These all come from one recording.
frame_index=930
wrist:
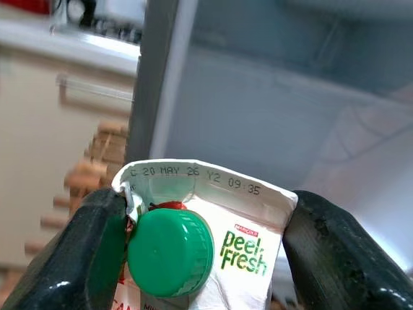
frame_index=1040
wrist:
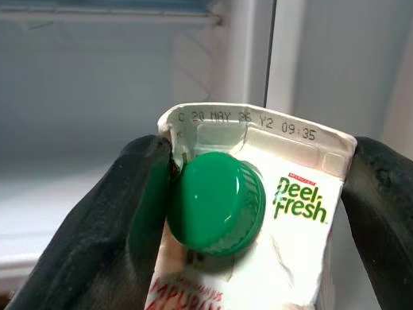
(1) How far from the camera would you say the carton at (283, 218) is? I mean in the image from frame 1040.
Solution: I'd estimate 9.0 cm.
